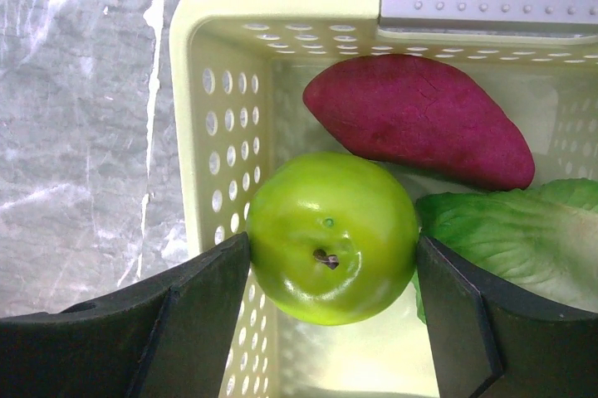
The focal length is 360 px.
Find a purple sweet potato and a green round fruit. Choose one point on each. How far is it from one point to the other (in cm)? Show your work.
Purple sweet potato: at (416, 120), depth ≈ 15.2 cm
Green round fruit: at (331, 236), depth ≈ 13.4 cm
Offset across the image ≈ 5.8 cm
Depth offset = 15.2 - 13.4 = 1.8 cm
Straight-line distance = √(offset across the image² + depth offset²) = √(5.8² + 1.8²) = 6.1 cm
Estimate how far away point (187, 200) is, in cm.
12.3
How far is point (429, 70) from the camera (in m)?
0.155
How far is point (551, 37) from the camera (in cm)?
12.8
